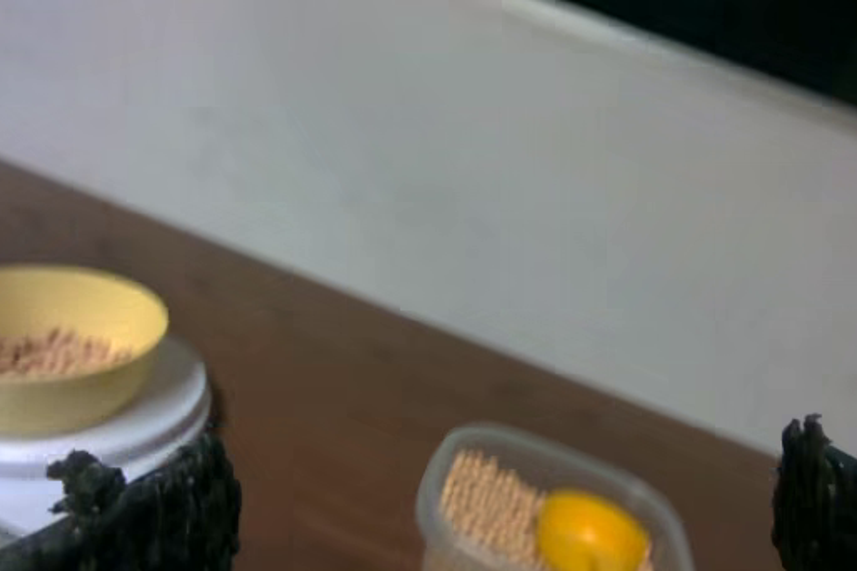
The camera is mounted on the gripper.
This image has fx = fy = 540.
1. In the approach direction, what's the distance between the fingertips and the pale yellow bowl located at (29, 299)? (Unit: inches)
The along-axis distance from the fingertips to the pale yellow bowl located at (29, 299) works out to 8.9 inches.
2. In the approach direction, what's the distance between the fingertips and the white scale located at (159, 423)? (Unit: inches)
The along-axis distance from the fingertips to the white scale located at (159, 423) works out to 7.3 inches.
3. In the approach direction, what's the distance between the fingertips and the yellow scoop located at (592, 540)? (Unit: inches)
The along-axis distance from the fingertips to the yellow scoop located at (592, 540) works out to 5.9 inches.
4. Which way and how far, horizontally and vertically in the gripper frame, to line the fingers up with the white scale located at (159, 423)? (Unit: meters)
In the end effector's frame, pointing the fingers straight at the white scale located at (159, 423) calls for a shift of 0.202 meters left and 0.129 meters down.
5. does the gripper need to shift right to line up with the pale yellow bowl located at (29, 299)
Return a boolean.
False
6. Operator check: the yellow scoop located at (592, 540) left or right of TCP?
For alignment with the yellow scoop located at (592, 540), the direction of travel is right.
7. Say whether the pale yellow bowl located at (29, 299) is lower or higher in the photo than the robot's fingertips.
The pale yellow bowl located at (29, 299) is higher in the photo.
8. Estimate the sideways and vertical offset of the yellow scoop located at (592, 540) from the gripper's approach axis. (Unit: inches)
The in-plane displacement from the gripper axis to the yellow scoop located at (592, 540) amounts to 2.1 inches right and 7.1 inches down.
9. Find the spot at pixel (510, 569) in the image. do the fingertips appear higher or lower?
In the image, the fingertips appear higher than the spot at pixel (510, 569).
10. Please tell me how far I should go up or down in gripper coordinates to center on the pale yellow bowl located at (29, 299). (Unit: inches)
In the end effector's frame, the vertical correction needed to align with the pale yellow bowl located at (29, 299) is 2.7 inches down.
